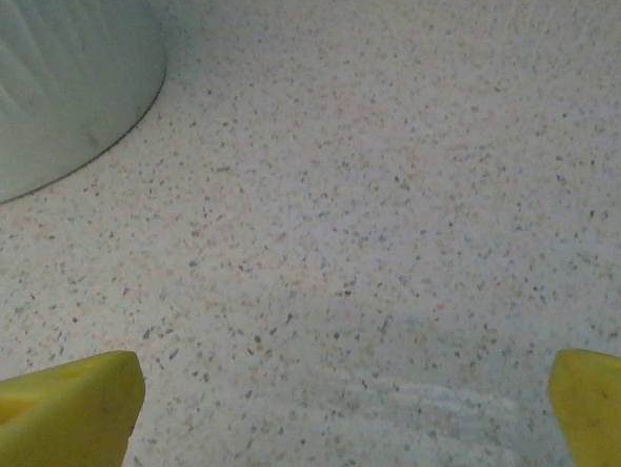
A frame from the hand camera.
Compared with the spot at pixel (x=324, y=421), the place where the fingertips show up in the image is higher.
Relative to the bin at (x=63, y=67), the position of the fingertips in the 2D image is lower.
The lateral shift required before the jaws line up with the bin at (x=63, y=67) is 13 cm to the left.
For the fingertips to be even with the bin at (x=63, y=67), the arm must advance 13 cm.
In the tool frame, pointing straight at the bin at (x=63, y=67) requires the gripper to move up.
